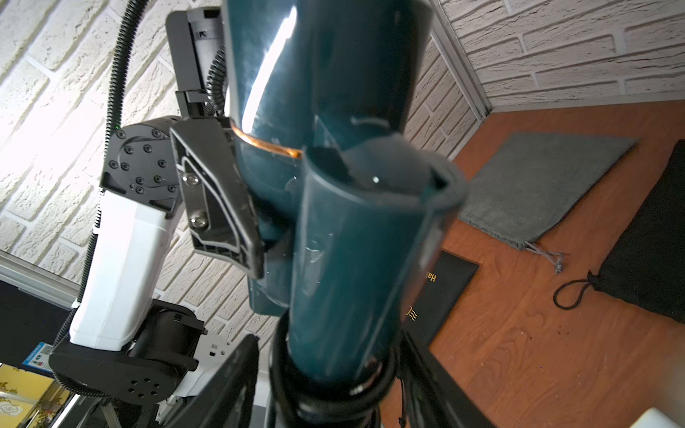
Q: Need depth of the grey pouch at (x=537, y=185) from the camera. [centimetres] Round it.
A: 45 cm
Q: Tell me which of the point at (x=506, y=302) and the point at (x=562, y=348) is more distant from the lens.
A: the point at (x=506, y=302)
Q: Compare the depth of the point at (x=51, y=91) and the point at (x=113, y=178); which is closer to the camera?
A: the point at (x=113, y=178)
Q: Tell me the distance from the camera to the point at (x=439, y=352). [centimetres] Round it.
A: 42 cm
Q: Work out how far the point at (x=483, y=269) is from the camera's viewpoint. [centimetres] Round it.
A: 44 cm
